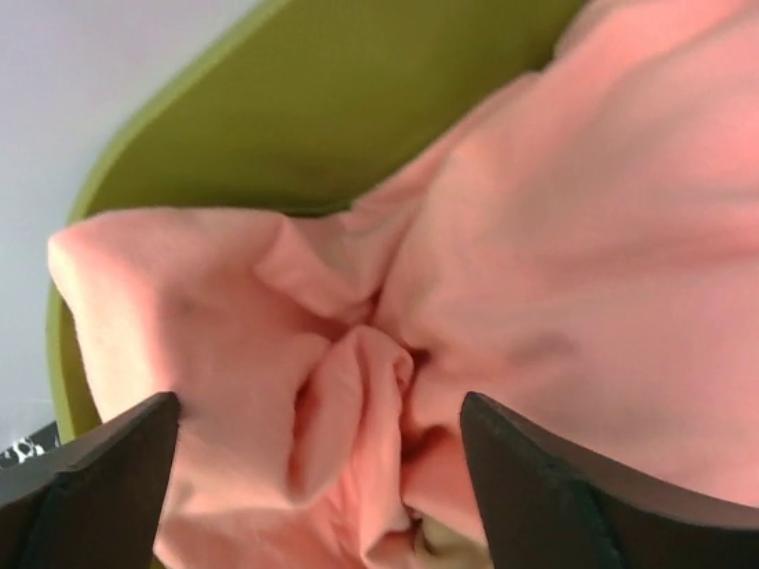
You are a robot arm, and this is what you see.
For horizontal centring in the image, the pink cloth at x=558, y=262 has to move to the left.
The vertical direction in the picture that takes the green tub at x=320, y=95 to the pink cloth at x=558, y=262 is down.
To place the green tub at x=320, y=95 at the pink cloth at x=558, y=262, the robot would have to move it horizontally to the right in the image.
